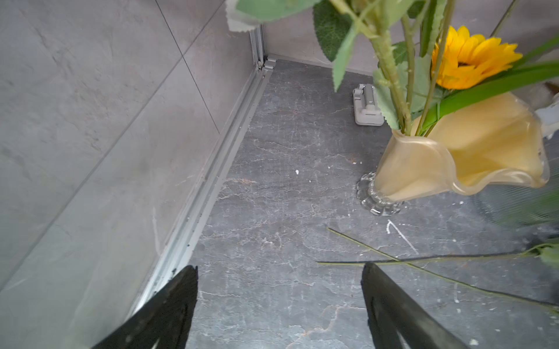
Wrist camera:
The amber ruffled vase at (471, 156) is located 28.3 centimetres from the end effector's fingertips.
